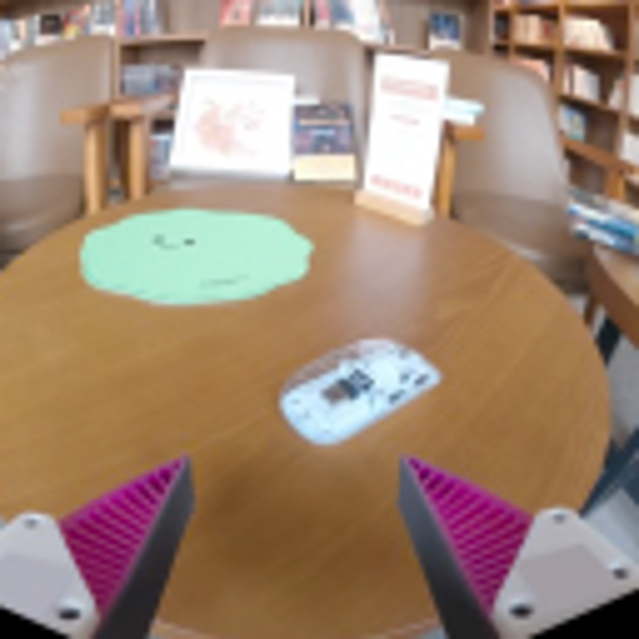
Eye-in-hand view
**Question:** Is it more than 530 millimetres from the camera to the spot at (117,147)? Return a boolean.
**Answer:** True

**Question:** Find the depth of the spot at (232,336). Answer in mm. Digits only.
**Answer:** 329

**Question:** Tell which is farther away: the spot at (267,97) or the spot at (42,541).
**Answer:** spot at (267,97)

